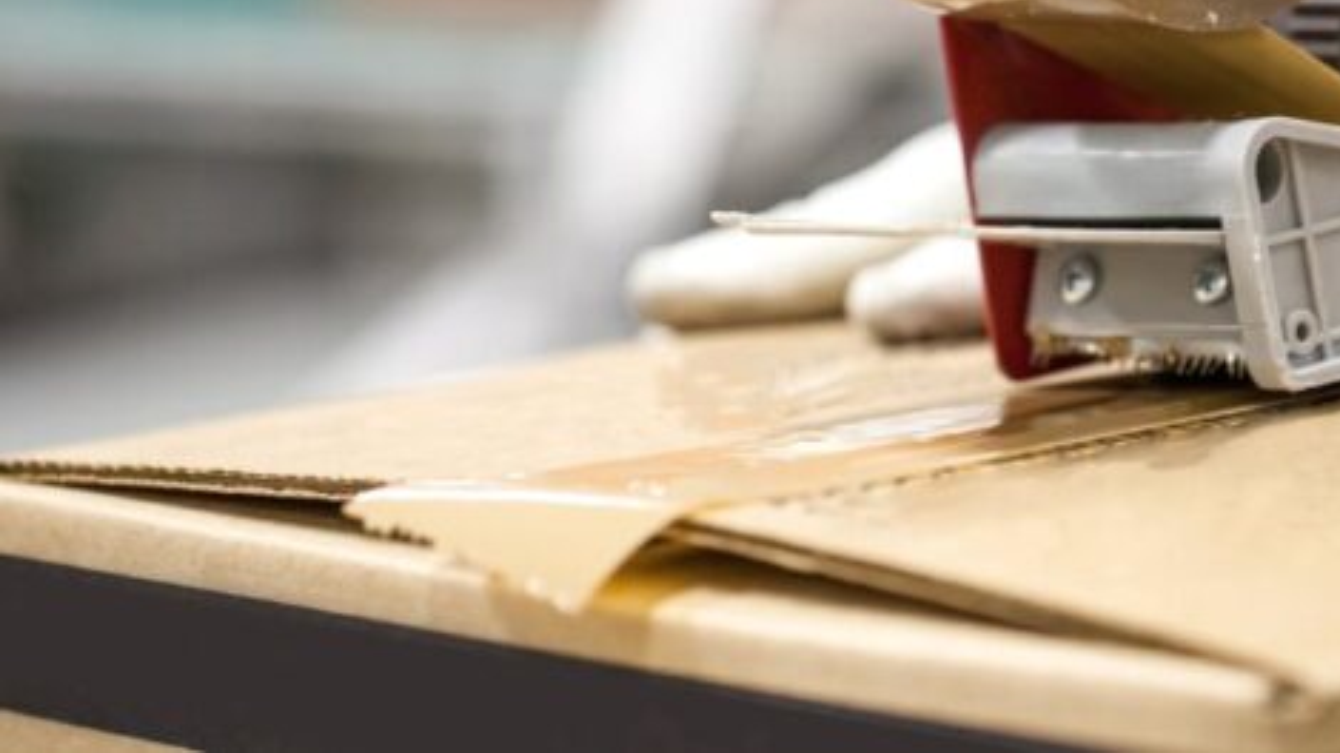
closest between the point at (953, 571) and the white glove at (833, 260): the point at (953, 571)
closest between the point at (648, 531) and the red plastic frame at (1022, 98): the point at (648, 531)
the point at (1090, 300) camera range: 94.0 cm
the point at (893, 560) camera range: 79.6 cm
